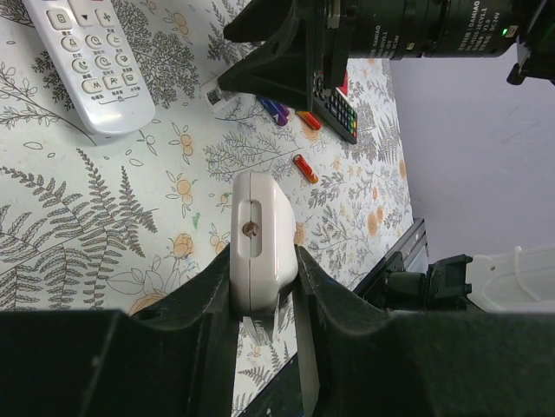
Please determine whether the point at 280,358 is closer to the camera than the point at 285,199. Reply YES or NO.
NO

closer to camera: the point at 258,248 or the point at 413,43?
The point at 258,248, it seems.

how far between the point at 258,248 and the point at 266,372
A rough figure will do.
It comes to 10 in.

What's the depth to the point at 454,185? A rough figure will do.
I'd say 28 in.

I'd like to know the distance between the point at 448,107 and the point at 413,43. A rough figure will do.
Around 21 in.

